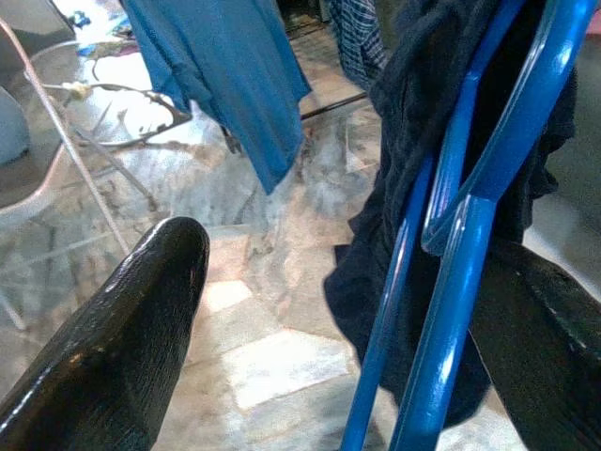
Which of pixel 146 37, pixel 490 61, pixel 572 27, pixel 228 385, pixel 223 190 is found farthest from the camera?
pixel 223 190

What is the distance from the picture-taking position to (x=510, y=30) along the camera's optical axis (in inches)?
4.52

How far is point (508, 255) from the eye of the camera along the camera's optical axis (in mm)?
84

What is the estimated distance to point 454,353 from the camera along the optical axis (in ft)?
0.244

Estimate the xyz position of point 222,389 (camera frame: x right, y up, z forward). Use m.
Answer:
(-0.185, -0.373, 0.864)

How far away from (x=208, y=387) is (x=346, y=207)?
0.595 m

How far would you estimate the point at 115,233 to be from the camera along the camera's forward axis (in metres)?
1.034

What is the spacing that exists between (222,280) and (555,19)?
1030 mm

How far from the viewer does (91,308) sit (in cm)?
6.4

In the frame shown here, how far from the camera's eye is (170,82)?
0.698 metres

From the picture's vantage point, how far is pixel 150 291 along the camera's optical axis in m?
0.069

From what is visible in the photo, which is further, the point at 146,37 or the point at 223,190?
the point at 223,190

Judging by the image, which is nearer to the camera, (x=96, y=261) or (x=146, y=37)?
(x=146, y=37)

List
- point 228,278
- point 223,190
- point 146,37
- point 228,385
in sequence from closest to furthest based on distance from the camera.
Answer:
point 146,37 < point 228,385 < point 228,278 < point 223,190

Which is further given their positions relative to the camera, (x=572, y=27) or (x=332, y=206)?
(x=332, y=206)

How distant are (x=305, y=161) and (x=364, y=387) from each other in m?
1.178

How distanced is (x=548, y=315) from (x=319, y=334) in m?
0.861

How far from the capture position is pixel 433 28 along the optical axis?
0.132 m

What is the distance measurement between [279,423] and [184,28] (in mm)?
790

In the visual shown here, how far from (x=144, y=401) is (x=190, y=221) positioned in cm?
3.9

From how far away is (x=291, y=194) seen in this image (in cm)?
119.5

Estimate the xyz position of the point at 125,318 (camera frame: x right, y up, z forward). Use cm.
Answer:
(-2.9, -1.5, 6.2)

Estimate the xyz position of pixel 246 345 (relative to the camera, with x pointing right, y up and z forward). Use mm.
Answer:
(-138, -289, 916)
